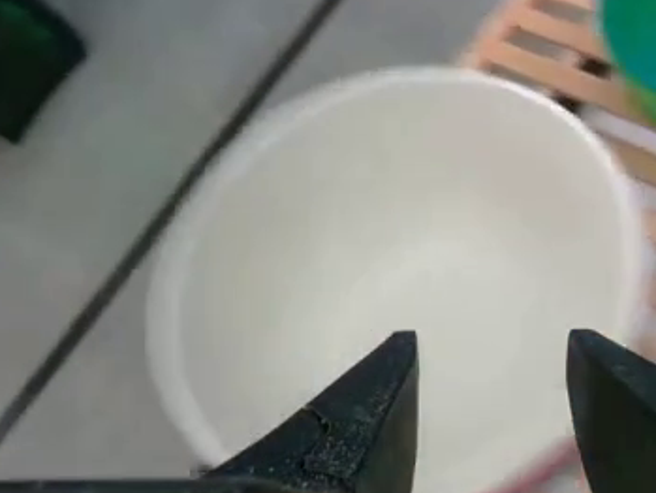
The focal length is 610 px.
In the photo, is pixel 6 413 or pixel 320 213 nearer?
pixel 320 213

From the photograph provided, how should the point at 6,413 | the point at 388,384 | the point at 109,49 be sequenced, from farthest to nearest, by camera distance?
the point at 109,49
the point at 6,413
the point at 388,384

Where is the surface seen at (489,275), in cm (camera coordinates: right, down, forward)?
(6.5, 1.2, 23.5)

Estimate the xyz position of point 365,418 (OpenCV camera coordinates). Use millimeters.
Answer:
(5, 20, 72)

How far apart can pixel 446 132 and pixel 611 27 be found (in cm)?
12.7

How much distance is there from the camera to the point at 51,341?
174.8 cm

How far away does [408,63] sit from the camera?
156.8 centimetres

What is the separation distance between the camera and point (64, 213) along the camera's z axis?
195.3 cm

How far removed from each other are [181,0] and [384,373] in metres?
2.255

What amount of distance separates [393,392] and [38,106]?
238.6cm

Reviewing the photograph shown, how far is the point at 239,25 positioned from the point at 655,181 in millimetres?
1826

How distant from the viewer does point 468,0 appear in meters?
1.551

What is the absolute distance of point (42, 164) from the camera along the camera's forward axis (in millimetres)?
2103

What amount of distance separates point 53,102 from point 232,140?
2.682 ft

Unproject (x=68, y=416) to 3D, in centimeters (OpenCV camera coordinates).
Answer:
(-62.2, 41.8, 161.3)

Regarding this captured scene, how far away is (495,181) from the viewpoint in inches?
8.87

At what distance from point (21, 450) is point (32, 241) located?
0.622 meters

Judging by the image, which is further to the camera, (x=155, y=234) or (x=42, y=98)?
(x=42, y=98)

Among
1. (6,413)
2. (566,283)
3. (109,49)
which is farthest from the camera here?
(109,49)

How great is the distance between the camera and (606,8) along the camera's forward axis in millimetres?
283

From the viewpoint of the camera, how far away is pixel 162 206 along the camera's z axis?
1769mm

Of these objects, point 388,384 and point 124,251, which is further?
point 124,251

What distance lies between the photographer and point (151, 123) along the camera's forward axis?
1941 mm
